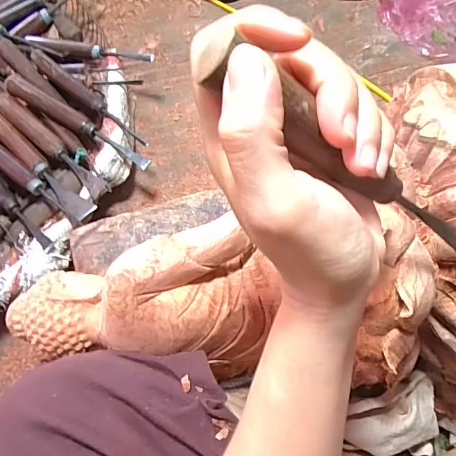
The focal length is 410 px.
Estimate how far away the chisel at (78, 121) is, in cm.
46.2
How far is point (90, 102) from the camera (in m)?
0.466
